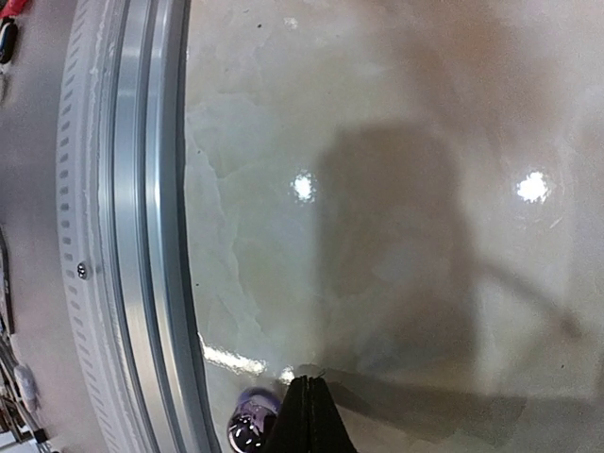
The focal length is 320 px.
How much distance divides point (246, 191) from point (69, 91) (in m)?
0.175

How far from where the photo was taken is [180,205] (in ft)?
0.394

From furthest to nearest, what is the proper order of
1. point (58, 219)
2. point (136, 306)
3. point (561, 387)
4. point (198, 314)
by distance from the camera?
point (58, 219), point (136, 306), point (198, 314), point (561, 387)

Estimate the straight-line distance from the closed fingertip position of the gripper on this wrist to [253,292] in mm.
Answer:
37

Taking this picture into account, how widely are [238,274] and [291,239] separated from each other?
0.025m

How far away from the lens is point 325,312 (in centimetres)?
9.4

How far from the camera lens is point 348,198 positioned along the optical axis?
88 millimetres

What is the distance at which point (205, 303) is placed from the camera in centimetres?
11.7

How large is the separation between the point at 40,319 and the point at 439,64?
37.2 cm

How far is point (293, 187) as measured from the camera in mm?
95

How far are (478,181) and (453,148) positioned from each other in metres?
0.010

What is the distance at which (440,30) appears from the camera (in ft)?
0.233

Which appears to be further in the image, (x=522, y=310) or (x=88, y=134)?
(x=88, y=134)

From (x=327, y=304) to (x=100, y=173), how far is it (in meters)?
0.137

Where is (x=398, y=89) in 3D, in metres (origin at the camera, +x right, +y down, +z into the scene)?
(0.025, -0.036, 0.078)

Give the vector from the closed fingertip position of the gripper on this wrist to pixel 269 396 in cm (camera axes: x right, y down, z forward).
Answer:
(-1.4, 1.1, 1.4)

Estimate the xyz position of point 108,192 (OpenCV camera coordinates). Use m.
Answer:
(-0.101, -0.016, 0.145)

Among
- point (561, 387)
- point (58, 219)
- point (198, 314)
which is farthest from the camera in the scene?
point (58, 219)

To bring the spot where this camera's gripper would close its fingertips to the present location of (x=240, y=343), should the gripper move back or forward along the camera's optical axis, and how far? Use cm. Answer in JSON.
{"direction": "forward", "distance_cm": 1.7}

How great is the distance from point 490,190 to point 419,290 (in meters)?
0.032

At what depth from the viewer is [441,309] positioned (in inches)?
3.07

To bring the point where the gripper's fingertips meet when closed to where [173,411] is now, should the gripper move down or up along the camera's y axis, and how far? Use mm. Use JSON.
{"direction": "down", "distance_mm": 44}

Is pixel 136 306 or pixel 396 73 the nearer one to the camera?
pixel 396 73

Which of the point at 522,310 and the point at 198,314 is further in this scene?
the point at 198,314

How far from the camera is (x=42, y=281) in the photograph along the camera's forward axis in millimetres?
218

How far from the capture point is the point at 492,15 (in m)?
0.064

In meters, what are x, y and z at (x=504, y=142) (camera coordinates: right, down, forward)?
(0.050, -0.021, 0.067)
